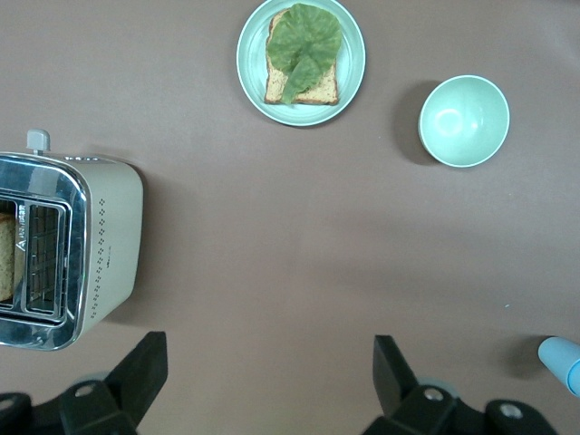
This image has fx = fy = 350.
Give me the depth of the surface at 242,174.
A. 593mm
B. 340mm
A
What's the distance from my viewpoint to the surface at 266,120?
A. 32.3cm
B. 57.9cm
B
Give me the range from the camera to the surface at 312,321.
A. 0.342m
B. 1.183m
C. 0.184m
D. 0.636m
D
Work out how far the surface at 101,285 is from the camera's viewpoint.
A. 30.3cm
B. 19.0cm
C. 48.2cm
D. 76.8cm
C
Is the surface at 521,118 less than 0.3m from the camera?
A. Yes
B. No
B
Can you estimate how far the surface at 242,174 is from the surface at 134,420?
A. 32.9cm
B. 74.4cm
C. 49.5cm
C
